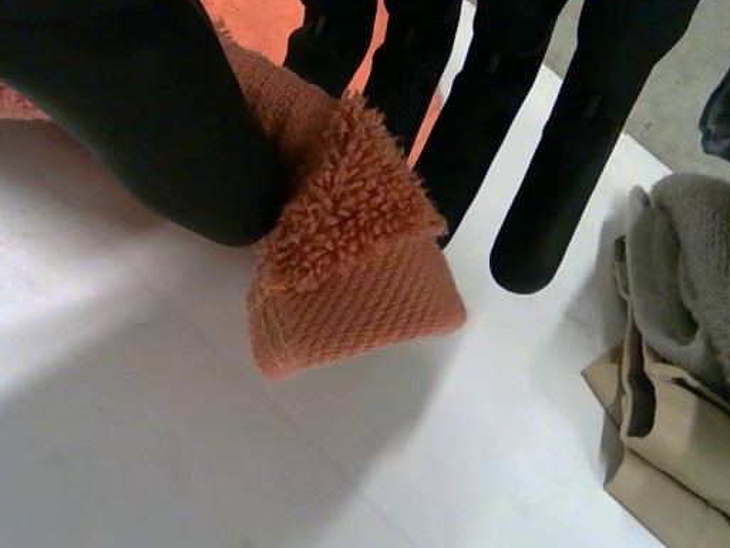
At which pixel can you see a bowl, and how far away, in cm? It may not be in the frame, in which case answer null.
null
